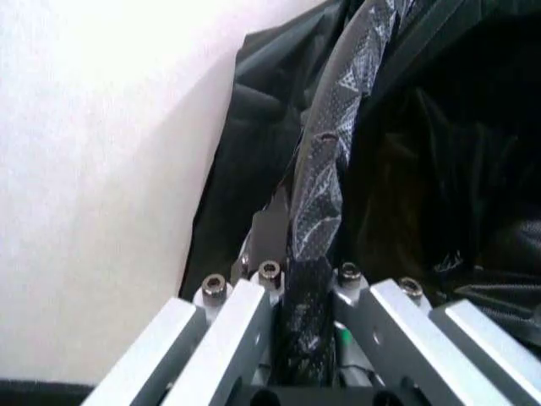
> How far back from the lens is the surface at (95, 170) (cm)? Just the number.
31.0
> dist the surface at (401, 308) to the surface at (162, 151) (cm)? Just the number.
30.5
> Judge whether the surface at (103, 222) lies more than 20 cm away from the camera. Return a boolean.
true
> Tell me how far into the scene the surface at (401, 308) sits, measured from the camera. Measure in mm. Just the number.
74
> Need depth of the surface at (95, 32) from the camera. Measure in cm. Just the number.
27.0
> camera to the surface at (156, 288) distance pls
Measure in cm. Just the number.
38.1
